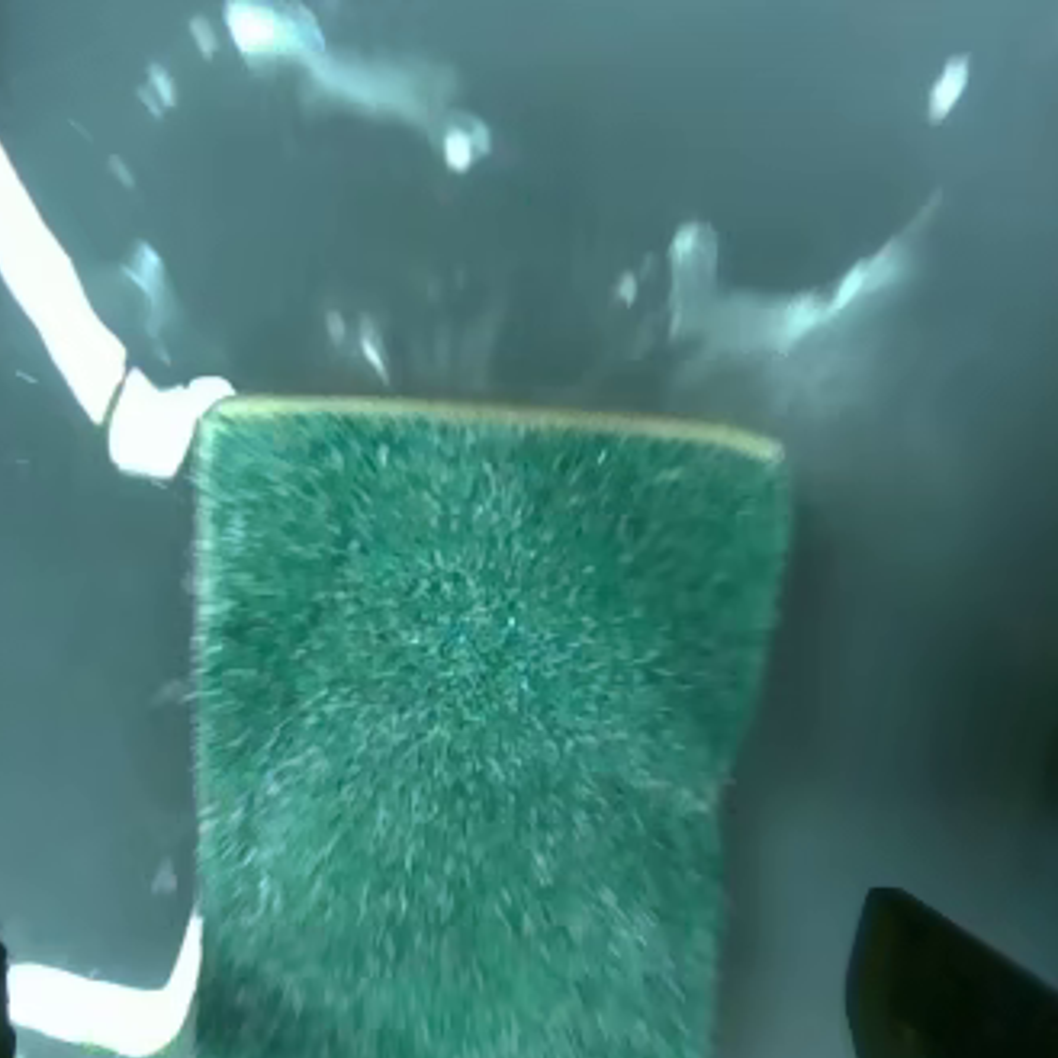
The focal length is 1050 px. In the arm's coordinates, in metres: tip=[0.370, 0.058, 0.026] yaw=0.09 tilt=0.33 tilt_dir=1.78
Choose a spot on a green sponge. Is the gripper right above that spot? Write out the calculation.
Green sponge: at (487, 574)
Going straight down, the gripper lands at: (421, 927)
Gap right in the image ≈ 0.005 m
Gap up in the image ≈ 0.035 m
Image right, in the arm's axes = (cos(yaw), sin(yaw)) = (cos(0.09), sin(0.09)) = (0.996, 0.090)
Image up, in the arm's axes = (-sin(yaw), cos(yaw)) = (-0.090, 0.996)
Move = gap right · image right + gap up · image up = 0.005 · (0.996, 0.090) + 0.035 · (-0.090, 0.996) = (0.002, 0.035) m
New position = tip + move = (0.370, 0.058) + (0.002, 0.035) = (0.372, 0.093) m
Length of the move = √(0.002² + 0.035²) = 0.035 m
Lined up (within 0.02 m)? 0.035 ≥ 0.02, so no
